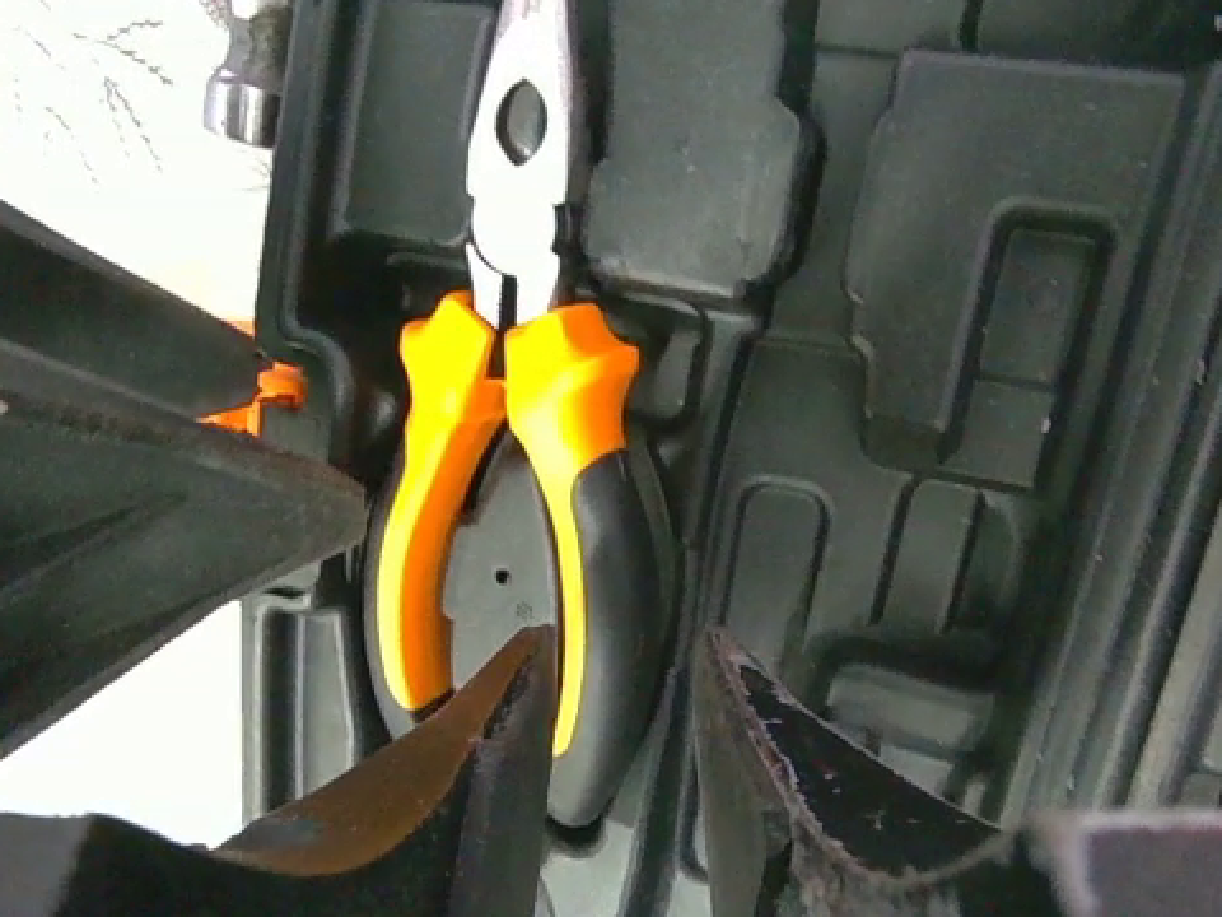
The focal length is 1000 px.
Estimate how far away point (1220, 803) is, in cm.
14.5
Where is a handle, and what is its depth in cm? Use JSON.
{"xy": [571, 373], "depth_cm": 15.5}
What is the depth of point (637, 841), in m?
0.186
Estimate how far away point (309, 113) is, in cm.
16.7
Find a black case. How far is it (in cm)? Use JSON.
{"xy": [1006, 235], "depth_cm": 14.1}
